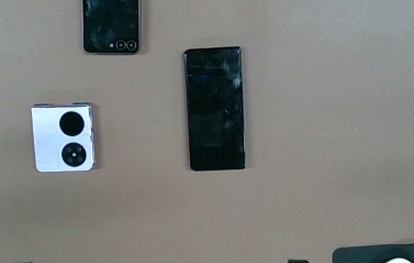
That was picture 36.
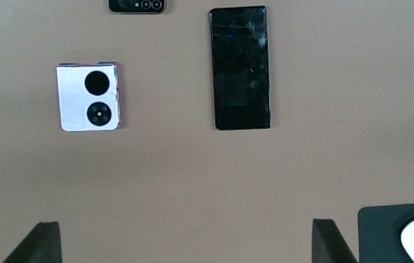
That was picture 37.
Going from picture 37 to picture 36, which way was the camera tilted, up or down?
up

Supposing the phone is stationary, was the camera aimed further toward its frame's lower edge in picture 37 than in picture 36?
yes

